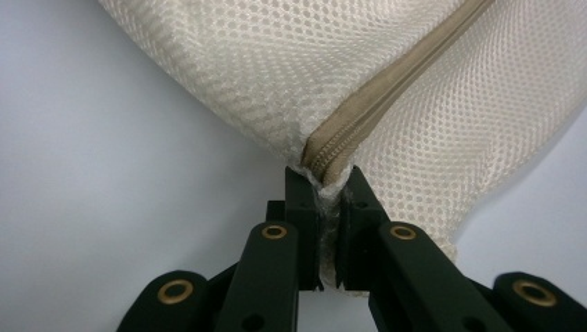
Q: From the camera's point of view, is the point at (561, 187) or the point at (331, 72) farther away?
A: The point at (561, 187)
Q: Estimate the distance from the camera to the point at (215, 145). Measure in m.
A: About 0.147m
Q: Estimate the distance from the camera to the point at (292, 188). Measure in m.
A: About 0.085m
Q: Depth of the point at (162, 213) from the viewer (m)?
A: About 0.130m
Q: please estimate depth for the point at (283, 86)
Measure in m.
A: About 0.092m
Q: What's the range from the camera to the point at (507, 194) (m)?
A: About 0.142m
